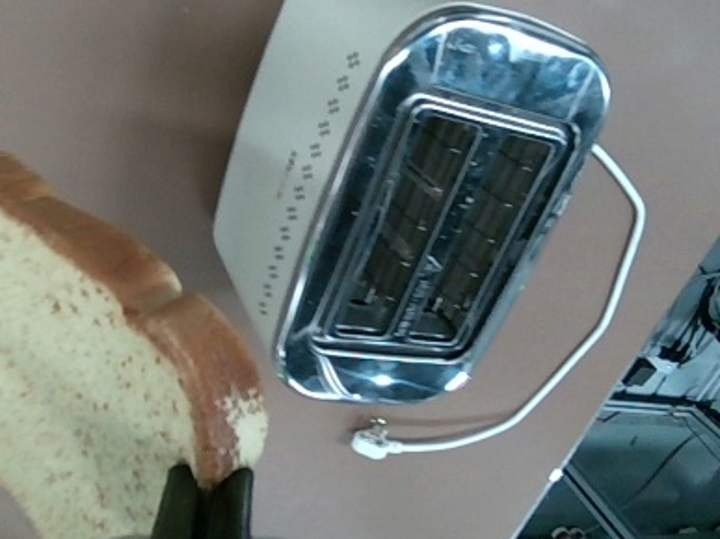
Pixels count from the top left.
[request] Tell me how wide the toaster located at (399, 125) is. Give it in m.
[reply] 0.212 m
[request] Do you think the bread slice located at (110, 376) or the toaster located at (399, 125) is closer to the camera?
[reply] the bread slice
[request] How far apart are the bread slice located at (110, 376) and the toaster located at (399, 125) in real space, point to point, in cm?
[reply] 24.8 cm
